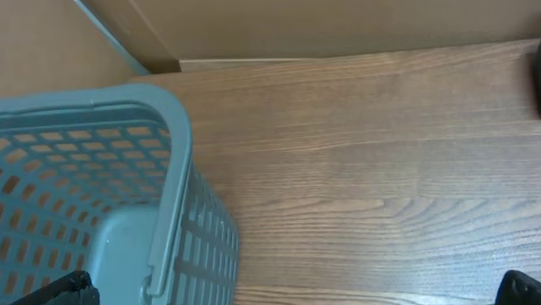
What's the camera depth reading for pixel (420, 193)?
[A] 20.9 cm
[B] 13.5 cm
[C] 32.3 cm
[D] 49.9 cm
[D] 49.9 cm
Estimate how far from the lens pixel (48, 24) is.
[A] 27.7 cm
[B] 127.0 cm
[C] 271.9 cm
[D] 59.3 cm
[D] 59.3 cm
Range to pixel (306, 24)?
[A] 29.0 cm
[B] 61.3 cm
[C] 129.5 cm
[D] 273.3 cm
[B] 61.3 cm
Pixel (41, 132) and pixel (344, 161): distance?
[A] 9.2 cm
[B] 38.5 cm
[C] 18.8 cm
[B] 38.5 cm
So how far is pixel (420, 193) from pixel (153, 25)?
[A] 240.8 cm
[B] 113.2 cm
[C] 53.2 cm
[C] 53.2 cm
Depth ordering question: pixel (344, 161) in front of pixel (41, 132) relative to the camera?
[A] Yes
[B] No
[B] No
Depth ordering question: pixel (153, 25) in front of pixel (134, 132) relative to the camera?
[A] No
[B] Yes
[A] No
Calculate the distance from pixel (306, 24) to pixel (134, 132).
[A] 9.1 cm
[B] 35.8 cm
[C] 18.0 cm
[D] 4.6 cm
[B] 35.8 cm
